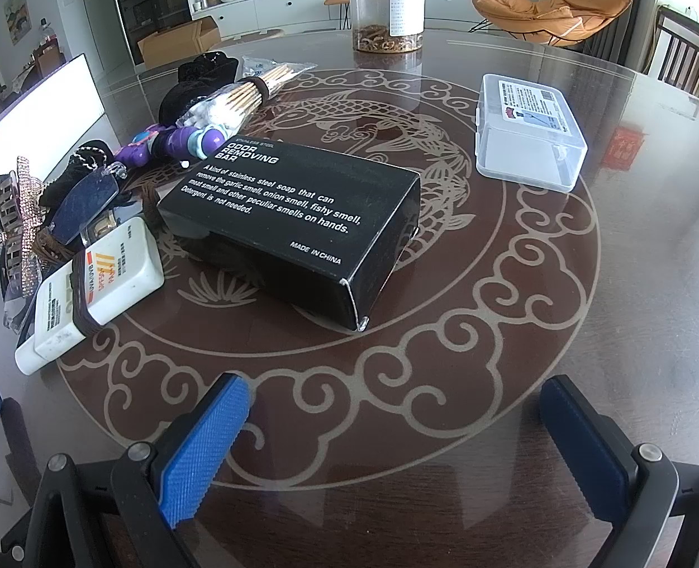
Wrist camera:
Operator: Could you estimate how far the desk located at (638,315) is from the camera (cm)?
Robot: 11.5 cm
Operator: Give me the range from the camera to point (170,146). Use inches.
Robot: 7.4 in
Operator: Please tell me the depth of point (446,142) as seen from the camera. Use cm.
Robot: 19.6 cm
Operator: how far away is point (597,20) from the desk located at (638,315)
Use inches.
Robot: 83.1 in
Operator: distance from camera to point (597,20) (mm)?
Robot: 1078 mm
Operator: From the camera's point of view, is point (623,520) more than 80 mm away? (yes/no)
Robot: No
